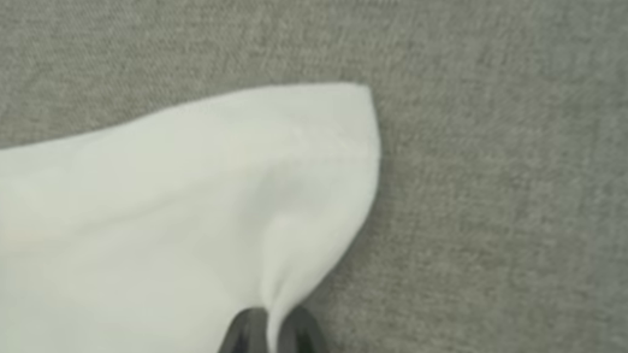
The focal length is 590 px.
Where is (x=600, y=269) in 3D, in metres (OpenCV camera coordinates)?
(0.043, 0.014, 0.093)

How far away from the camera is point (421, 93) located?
0.112 m

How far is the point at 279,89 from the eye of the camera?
0.365ft

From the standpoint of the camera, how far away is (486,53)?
0.112 metres

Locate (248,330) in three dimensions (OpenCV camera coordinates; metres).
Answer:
(-0.010, 0.024, 0.092)

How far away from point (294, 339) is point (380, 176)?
3.3cm

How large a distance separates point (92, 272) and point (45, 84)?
0.053m

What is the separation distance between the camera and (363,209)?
10.2 cm

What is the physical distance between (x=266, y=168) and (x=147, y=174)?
23 millimetres

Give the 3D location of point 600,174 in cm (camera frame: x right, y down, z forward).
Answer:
(4.5, 0.0, 9.9)

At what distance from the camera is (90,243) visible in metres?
0.107

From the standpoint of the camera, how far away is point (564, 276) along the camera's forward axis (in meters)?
0.093

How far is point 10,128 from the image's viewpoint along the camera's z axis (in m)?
0.131

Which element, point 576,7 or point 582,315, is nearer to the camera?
point 582,315

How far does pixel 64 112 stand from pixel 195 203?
1.80 inches

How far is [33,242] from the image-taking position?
0.109 m

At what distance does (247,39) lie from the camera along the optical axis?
126 millimetres

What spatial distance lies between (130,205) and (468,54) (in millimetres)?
67

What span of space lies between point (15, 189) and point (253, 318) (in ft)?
0.186
